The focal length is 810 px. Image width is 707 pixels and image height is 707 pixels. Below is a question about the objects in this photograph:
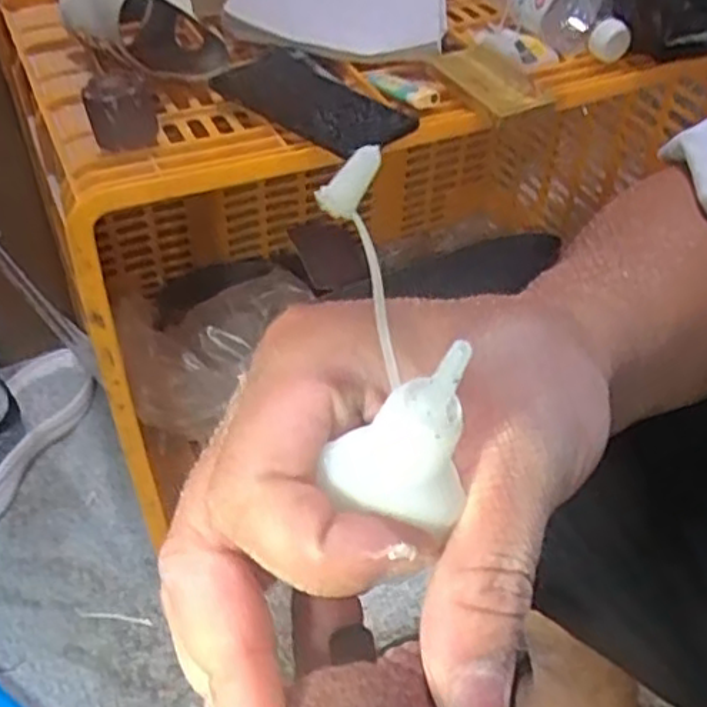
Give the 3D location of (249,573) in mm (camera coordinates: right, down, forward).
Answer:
(-21, 45, 165)

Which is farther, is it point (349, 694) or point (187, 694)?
point (187, 694)

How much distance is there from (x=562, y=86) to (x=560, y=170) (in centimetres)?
45.1

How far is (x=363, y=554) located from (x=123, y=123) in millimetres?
468

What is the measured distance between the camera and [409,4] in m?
0.887

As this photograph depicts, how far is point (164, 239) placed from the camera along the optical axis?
3.398 feet

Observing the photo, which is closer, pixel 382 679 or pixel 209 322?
pixel 382 679

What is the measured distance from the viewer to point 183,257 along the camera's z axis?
1.075 metres

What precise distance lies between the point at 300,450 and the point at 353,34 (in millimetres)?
780

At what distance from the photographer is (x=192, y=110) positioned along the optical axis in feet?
2.098

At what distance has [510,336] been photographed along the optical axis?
0.621ft

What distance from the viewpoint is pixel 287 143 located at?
0.599m

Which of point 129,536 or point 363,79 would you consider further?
point 129,536

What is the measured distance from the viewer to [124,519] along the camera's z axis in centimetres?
91.4

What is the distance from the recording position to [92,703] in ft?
2.470

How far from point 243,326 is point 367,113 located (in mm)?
438

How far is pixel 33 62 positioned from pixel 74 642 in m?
0.550

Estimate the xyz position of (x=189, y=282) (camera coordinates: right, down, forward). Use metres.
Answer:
(-0.225, -0.097, 1.097)

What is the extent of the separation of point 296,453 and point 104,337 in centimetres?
48.9

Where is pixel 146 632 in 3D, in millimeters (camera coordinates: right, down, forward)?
(-211, 284, 816)

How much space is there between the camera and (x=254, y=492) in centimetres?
15.6

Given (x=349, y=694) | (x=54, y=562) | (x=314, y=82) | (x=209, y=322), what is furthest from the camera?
(x=209, y=322)

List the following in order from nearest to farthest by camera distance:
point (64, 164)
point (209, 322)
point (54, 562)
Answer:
point (64, 164) < point (54, 562) < point (209, 322)
